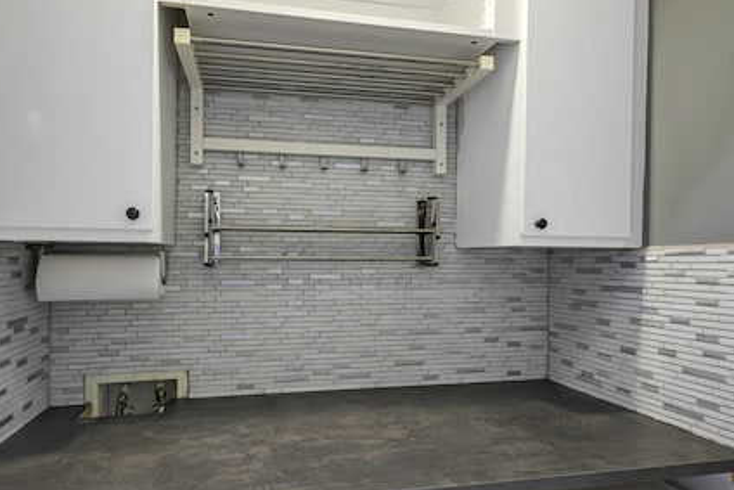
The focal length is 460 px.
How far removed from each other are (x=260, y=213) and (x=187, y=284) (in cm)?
34

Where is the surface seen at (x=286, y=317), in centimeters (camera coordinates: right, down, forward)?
(-29, 26, 160)

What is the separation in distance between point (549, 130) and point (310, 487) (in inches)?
45.5

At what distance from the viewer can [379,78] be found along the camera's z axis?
1.53 metres

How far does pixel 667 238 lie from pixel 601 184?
24 cm

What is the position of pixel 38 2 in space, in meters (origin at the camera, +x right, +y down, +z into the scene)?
(-0.77, -0.56, 1.05)

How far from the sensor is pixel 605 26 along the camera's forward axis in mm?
1459

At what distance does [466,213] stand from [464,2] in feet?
2.22

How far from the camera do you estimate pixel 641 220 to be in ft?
4.89

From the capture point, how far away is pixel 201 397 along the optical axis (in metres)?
1.50

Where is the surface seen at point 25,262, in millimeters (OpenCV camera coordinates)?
(-989, 50, 1260)

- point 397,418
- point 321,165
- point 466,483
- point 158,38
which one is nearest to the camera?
point 466,483

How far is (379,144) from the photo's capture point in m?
1.72

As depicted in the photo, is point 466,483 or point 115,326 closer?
point 466,483

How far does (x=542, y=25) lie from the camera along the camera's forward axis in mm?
1402

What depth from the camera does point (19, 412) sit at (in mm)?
1193

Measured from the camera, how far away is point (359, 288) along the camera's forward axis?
5.54ft

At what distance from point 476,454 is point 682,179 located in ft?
3.18

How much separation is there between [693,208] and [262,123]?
1323 mm

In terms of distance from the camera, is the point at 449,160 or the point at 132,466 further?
the point at 449,160

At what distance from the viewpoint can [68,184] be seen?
41.6 inches

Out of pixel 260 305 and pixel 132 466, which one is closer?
pixel 132 466

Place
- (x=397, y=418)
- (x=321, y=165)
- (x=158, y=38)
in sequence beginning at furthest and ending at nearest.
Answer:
(x=321, y=165)
(x=397, y=418)
(x=158, y=38)
